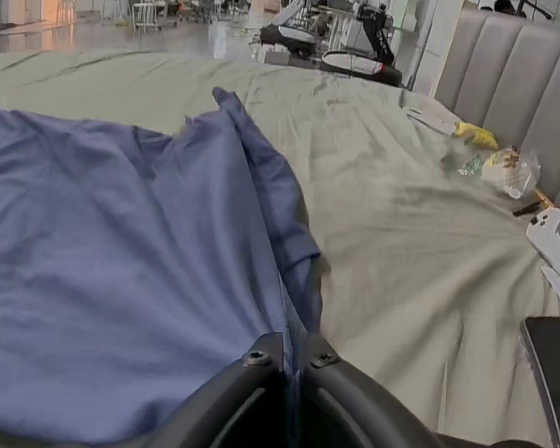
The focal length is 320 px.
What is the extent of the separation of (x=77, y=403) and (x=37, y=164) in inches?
10.85

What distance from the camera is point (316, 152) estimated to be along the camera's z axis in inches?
17.89

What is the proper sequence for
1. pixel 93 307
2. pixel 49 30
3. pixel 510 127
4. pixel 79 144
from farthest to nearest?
pixel 49 30 → pixel 510 127 → pixel 79 144 → pixel 93 307

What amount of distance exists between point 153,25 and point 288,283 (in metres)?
5.458

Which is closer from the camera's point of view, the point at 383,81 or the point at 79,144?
the point at 79,144

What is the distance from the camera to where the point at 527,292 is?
0.939ft

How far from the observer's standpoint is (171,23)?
4870 mm

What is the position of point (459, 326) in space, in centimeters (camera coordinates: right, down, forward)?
(15.5, 9.1, 23.7)

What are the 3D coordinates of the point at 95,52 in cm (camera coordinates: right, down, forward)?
(-59.0, -52.8, 79.0)

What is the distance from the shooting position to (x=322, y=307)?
0.245m

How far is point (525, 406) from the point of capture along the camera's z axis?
181 mm

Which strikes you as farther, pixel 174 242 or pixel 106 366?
pixel 174 242

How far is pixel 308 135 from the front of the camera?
500 mm

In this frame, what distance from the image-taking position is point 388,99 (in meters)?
0.799

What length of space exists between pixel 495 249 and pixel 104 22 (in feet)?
22.927

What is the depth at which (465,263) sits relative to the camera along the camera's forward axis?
1.014 ft

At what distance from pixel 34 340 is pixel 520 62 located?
37.07 inches

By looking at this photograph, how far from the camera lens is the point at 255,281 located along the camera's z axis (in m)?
0.215

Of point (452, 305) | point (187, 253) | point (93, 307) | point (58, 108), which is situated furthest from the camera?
point (58, 108)

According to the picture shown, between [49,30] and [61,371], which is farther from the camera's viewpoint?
[49,30]

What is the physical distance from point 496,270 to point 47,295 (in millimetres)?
435

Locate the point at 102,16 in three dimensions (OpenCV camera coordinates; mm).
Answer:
(-3769, -4221, 4957)

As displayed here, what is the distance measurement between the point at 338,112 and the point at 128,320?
56.5 centimetres
